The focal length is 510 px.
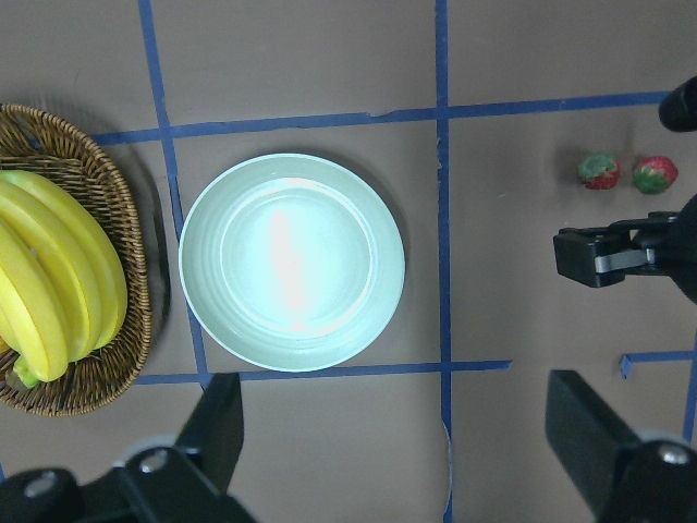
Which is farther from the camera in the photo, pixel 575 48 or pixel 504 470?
pixel 504 470

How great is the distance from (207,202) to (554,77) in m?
0.308

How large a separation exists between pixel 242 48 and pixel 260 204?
0.424 ft

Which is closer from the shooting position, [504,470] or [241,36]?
[241,36]

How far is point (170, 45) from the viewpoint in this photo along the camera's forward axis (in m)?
0.422

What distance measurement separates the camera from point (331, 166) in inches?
16.56

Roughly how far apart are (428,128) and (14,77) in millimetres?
356

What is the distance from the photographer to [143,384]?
51.0 cm

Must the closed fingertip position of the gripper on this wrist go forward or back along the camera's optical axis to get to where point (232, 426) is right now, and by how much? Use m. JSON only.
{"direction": "back", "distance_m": 0.027}

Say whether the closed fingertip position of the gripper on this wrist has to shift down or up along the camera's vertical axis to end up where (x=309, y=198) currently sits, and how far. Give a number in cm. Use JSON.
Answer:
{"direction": "up", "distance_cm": 9.2}

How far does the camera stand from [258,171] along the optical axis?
16.90 inches

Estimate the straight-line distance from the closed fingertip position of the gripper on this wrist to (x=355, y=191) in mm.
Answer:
290

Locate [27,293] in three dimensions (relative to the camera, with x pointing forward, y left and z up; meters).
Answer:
(0.360, 0.234, -0.024)

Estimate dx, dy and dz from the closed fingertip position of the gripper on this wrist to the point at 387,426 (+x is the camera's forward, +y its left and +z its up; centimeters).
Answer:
(35.5, -1.9, -13.0)

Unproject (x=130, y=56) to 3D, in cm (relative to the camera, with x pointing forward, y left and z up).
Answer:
(42.5, 19.0, 17.0)

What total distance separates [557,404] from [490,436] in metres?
0.409

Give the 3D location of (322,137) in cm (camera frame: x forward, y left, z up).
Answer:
(43.8, 2.9, 10.5)

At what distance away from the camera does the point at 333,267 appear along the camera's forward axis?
46.2 centimetres

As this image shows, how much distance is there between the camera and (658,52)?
412mm

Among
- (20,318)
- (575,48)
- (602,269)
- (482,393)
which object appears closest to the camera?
(602,269)

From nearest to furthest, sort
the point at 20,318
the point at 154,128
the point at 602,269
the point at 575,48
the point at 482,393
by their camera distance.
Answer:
the point at 602,269, the point at 20,318, the point at 575,48, the point at 154,128, the point at 482,393

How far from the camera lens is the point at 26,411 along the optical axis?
481 mm

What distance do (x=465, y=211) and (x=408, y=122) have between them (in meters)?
0.093

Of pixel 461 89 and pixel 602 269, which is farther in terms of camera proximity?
pixel 461 89

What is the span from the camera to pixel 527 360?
0.490 metres

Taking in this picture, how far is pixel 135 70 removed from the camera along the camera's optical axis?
0.428 metres

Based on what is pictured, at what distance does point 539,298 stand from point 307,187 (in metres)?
0.235
